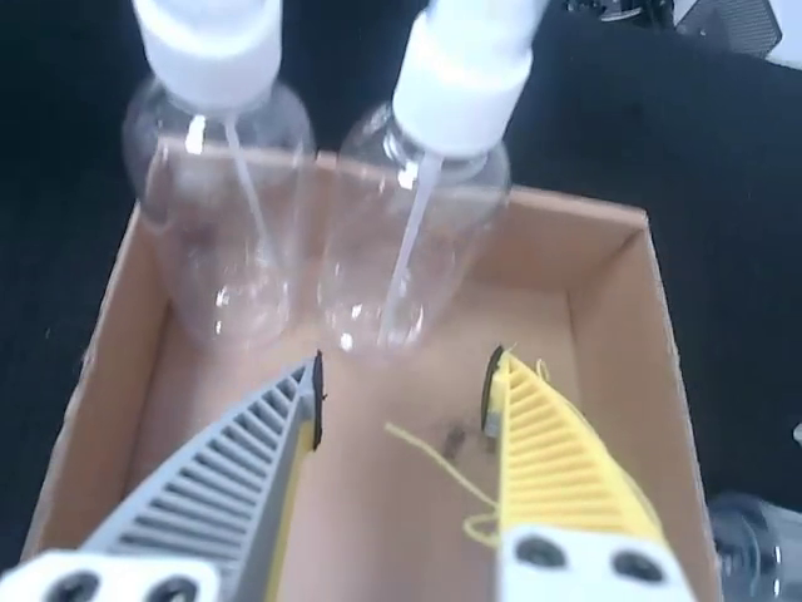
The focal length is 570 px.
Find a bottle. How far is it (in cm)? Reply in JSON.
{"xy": [218, 144], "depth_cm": 11.2}
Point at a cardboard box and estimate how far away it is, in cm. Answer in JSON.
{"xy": [567, 287], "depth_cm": 23.1}
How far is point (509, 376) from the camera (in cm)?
12.3
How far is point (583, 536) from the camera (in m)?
0.078
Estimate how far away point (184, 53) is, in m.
0.091
